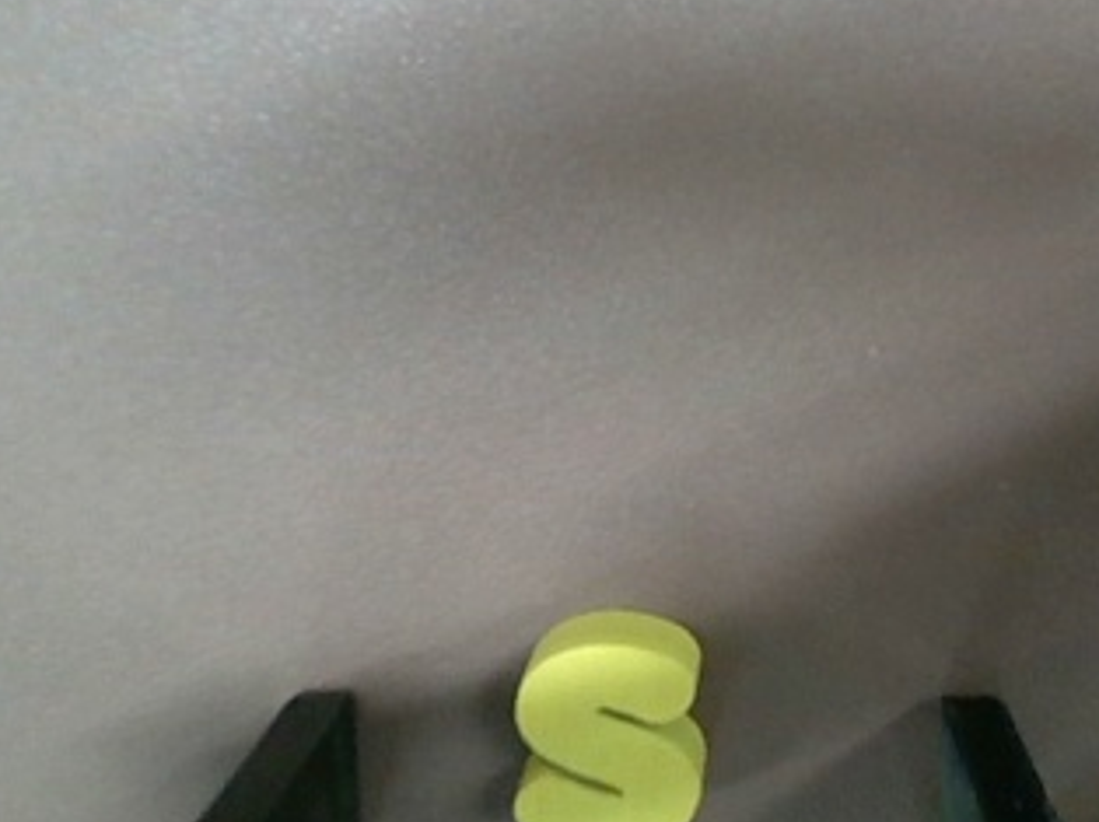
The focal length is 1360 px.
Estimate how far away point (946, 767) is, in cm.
14.6
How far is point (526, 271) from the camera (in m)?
0.139
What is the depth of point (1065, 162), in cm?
13.7
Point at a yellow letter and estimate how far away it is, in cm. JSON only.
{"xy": [614, 781], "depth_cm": 14.3}
